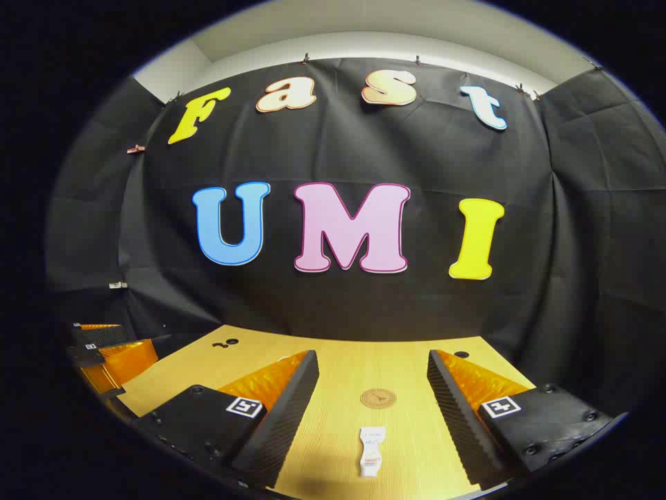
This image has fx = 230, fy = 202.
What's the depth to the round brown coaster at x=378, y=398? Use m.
0.421 meters

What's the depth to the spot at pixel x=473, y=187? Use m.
0.607 meters

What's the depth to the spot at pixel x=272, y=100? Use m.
0.666 meters

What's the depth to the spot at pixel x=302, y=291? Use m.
0.741 meters

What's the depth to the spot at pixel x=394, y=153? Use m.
0.634 meters

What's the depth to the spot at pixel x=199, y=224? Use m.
0.724 meters

